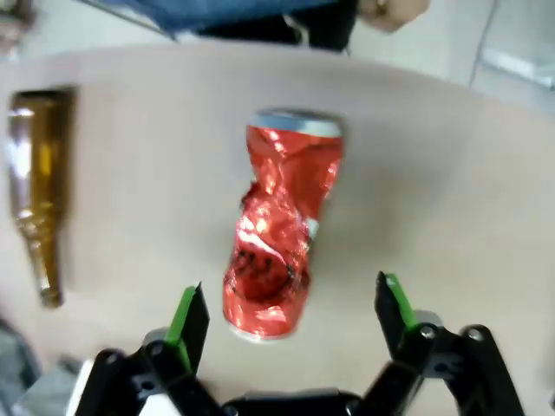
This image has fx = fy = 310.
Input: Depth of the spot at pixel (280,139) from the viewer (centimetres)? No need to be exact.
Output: 15 centimetres
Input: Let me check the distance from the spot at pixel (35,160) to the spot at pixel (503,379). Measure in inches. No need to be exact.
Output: 12 inches
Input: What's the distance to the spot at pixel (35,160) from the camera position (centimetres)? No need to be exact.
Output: 20 centimetres
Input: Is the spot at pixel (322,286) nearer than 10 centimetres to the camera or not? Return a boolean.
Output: false
